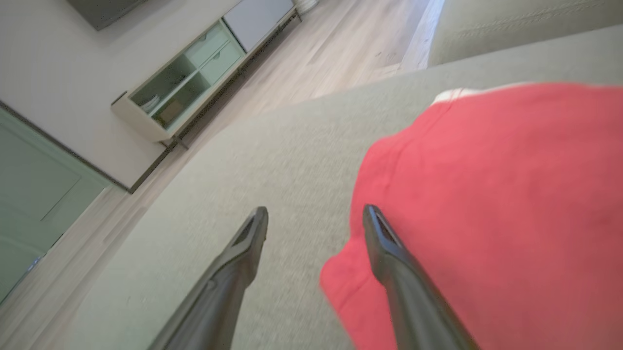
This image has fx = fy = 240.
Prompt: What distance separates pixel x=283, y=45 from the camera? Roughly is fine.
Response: Roughly 227 centimetres

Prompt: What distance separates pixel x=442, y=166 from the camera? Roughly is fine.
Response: Roughly 10 centimetres

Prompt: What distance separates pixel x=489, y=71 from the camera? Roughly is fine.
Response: Roughly 20 centimetres

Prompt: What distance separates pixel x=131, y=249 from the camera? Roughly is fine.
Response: Roughly 35 centimetres

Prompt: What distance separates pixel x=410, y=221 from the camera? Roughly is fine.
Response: Roughly 10 centimetres

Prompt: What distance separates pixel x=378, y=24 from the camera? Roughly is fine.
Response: Roughly 140 centimetres

